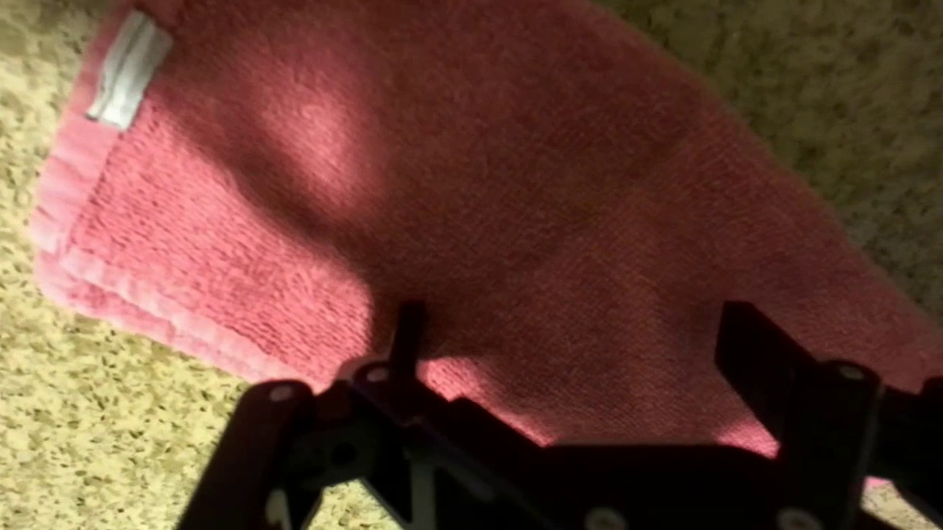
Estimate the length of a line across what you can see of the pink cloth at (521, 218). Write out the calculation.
True size ≈ 21.7 cm
Opposite edges: (39, 196), (842, 233)
Size in the image = √((842 - 39)² + (233 - 196)²) = 804 px
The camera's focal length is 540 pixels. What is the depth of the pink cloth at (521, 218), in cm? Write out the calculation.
Distance = focal length × true size / size in the image = 540 × 21.7 / 804 = 14.6 cm
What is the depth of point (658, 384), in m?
0.167
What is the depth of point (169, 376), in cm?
18.0
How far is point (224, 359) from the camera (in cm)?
17.1
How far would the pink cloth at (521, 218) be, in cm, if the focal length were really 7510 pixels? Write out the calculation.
Distance = focal length × true size / size in the image = 7510 × 21.7 / 804 = 202.7 cm
